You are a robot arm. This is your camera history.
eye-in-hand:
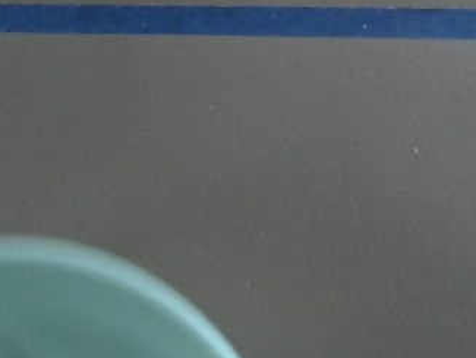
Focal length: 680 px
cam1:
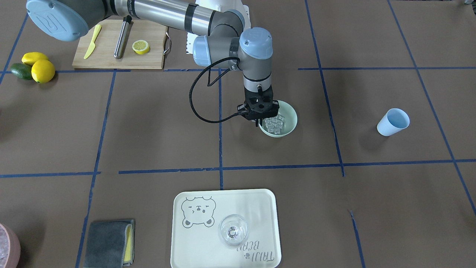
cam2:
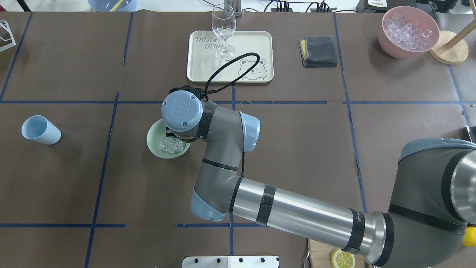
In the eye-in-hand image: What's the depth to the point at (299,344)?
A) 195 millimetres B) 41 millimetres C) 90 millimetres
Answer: A
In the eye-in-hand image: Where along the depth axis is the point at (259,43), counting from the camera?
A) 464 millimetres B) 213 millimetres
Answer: B
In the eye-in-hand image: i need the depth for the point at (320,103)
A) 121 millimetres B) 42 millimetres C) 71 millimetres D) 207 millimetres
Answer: D
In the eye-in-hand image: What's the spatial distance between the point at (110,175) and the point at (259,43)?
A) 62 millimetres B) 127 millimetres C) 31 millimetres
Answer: A
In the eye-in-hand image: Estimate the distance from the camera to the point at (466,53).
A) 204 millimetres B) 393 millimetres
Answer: A
